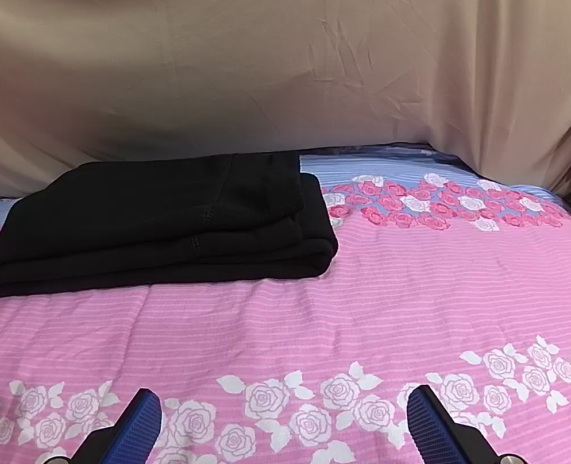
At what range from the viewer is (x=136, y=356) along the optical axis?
19.3cm

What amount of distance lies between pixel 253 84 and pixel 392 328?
311 millimetres

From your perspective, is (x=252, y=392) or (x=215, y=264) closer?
(x=252, y=392)

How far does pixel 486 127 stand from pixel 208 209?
0.411 m

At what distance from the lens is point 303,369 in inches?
7.31

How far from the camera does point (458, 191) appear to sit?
0.440 m

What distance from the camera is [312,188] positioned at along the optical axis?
318 millimetres

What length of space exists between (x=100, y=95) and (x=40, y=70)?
0.304ft

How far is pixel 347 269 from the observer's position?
0.916 feet

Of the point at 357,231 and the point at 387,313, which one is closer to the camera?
the point at 387,313

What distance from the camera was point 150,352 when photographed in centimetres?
19.7

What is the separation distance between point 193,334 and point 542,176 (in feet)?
1.865

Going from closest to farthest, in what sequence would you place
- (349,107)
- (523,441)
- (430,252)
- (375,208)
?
(523,441), (430,252), (375,208), (349,107)

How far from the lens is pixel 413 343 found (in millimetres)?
203

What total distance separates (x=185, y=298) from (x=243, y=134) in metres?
0.268

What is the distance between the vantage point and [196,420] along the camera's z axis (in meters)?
0.153

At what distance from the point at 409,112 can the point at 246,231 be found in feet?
1.045

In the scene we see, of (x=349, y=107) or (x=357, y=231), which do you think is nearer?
(x=357, y=231)

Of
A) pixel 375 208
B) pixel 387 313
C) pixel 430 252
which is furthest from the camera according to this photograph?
pixel 375 208

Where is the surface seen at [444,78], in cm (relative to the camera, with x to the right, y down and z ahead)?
(20.9, -21.5, 41.2)

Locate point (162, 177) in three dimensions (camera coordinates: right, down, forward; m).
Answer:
(-0.126, -0.060, 0.351)

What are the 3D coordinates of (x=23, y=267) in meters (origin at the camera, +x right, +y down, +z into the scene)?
(-0.224, 0.019, 0.243)

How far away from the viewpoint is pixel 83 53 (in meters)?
0.325
